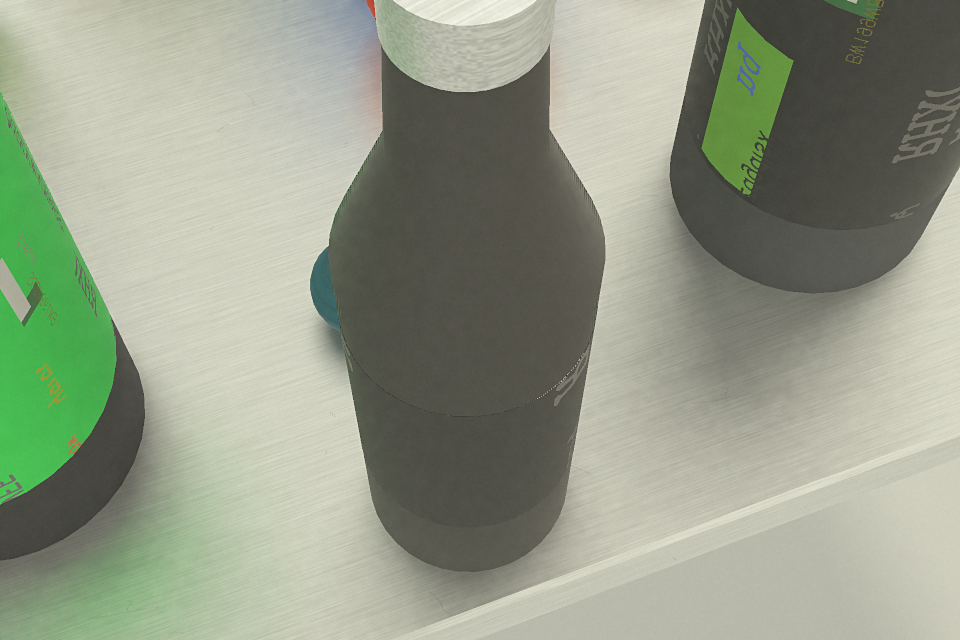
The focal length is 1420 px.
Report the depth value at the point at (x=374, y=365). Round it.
31 cm
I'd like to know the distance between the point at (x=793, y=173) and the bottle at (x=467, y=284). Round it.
16 cm
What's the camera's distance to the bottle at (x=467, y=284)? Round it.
28 cm
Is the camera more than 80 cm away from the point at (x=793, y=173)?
No
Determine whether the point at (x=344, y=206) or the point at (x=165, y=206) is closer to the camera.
The point at (x=344, y=206)
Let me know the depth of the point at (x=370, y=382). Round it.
32 cm
